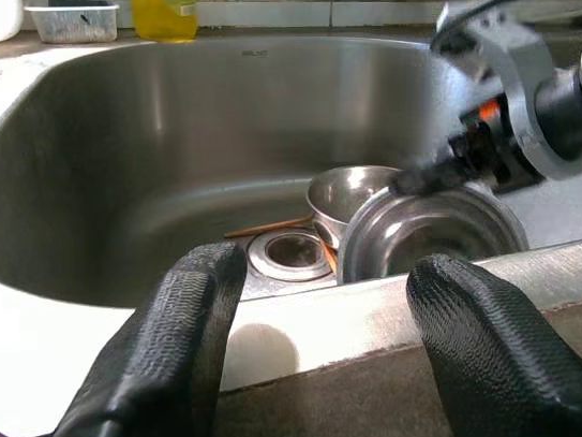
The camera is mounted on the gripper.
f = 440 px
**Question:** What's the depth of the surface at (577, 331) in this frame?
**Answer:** 11.2 cm

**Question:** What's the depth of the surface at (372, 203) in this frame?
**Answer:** 32.0 cm

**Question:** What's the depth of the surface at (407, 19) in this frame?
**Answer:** 62.7 cm

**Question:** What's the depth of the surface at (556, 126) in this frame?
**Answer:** 22.0 cm

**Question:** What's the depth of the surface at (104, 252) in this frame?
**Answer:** 42.4 cm

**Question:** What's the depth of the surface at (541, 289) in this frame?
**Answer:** 12.6 cm

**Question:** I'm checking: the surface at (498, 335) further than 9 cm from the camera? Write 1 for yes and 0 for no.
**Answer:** 0

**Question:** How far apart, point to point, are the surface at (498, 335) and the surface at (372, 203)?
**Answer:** 25.6 cm

